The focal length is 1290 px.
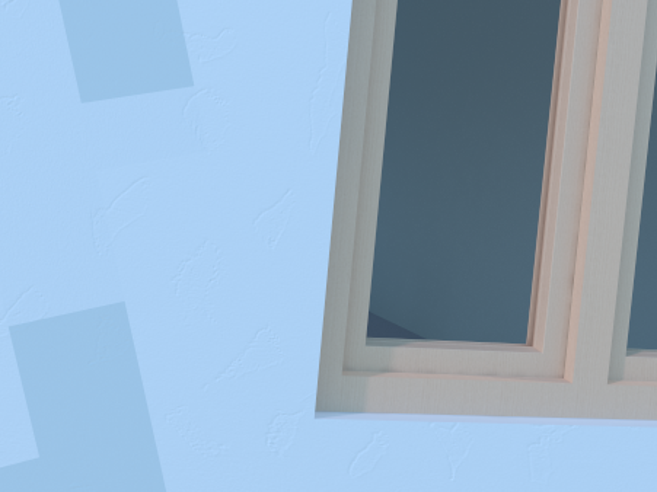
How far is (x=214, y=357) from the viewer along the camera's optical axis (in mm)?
2074

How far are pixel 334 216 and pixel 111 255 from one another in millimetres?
396

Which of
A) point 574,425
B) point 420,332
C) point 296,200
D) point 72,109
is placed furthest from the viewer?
point 420,332

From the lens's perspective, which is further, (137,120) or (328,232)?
(328,232)

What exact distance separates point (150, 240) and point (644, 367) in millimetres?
984

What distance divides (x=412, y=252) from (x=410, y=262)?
8 centimetres

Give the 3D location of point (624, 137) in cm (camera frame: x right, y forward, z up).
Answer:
(52, 235, 19)

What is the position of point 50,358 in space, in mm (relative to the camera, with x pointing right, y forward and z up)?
(-432, 1983, -176)

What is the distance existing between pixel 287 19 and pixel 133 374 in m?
0.62

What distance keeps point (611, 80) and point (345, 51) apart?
524 millimetres

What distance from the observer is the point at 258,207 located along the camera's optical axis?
207 centimetres

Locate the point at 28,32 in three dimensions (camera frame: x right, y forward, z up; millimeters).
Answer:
(-453, 1917, 323)

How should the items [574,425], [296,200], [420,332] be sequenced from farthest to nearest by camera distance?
[420,332]
[574,425]
[296,200]

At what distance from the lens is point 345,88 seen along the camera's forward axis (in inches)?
85.0

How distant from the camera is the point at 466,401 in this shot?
2300 mm

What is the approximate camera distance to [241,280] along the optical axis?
207 cm

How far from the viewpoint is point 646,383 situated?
2434 mm

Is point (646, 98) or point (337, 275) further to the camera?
point (646, 98)

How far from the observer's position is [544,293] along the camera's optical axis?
2370 mm

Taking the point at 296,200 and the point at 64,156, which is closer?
the point at 64,156

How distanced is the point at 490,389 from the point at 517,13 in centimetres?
513

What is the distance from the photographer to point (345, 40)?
6.86 ft

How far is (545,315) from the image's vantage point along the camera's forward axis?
2.37m
